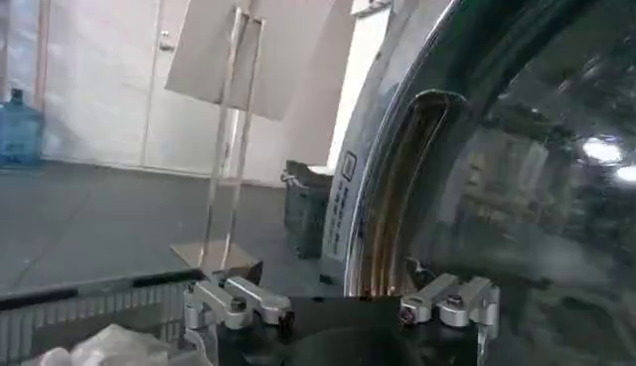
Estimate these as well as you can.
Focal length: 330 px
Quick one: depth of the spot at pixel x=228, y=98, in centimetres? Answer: 129.8
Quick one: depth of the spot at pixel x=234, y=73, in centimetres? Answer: 127.5
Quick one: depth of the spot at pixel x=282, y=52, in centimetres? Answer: 134.6
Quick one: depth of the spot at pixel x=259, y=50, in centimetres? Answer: 128.8
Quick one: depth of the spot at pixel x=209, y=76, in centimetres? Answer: 124.7
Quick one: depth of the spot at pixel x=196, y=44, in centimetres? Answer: 116.9
